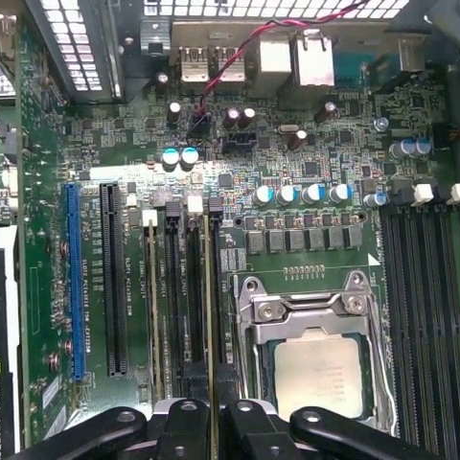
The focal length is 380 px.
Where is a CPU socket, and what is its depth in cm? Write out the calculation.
Pixel: (315, 354)
Edge pixels: (240, 358), (384, 351)
Apparent size = √((384 − 240)² + (358 − 351)²) = 144 px
True size ≈ 7.5 cm
Depth = focal length × true size / apparent size = 380 × 7.5 / 144 = 19.8 cm
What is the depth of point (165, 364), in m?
0.18
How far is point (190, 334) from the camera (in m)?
0.18
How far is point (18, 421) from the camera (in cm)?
11.1
